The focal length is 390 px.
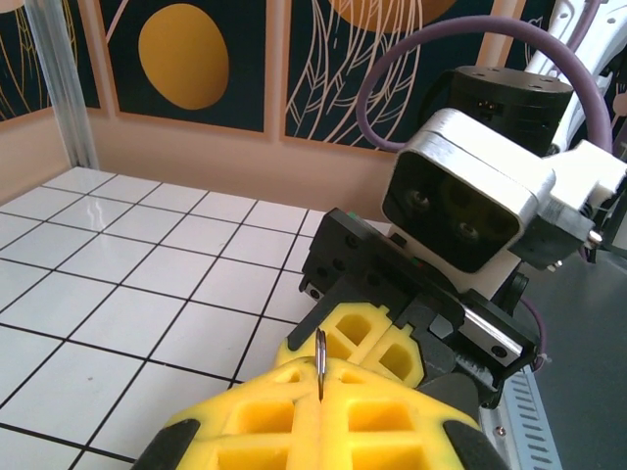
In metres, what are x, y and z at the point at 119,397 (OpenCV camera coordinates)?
(-0.192, 0.160, 0.383)

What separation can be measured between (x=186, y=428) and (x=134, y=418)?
36.7 centimetres

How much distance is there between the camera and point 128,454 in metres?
0.339

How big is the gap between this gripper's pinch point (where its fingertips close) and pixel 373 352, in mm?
47

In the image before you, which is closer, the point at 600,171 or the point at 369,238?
the point at 600,171

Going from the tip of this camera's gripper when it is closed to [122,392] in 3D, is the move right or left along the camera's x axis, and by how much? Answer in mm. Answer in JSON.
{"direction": "left", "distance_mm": 192}

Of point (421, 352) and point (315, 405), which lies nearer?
point (315, 405)

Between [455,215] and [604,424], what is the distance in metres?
0.436

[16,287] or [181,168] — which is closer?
[16,287]

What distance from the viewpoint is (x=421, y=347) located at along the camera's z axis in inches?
5.44

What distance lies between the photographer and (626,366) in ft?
1.551

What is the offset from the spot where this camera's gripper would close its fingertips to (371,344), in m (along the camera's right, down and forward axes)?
(0.020, 0.004, 0.043)

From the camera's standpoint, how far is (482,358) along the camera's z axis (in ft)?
0.531

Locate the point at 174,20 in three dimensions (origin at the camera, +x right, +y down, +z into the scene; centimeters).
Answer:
(-24.0, -38.1, 67.3)

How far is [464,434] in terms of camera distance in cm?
6.0

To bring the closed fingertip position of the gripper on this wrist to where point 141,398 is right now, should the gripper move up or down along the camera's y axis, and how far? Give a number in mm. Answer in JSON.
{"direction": "down", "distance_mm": 127}

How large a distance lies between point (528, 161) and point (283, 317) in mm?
417

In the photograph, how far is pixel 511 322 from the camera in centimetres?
15.6

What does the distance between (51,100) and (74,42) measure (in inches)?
4.83

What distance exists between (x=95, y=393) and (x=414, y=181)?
1.314ft

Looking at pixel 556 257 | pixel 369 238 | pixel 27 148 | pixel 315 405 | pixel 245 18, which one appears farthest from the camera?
pixel 27 148

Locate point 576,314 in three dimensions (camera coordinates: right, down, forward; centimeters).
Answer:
(37.6, 11.0, 54.5)

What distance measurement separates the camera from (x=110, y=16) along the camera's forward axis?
692mm

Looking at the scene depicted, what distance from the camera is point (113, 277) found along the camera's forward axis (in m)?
0.528

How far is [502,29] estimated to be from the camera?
174 millimetres

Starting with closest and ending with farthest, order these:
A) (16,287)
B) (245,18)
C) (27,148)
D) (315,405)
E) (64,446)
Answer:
(315,405) → (64,446) → (16,287) → (245,18) → (27,148)

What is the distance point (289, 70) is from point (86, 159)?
1.632 ft
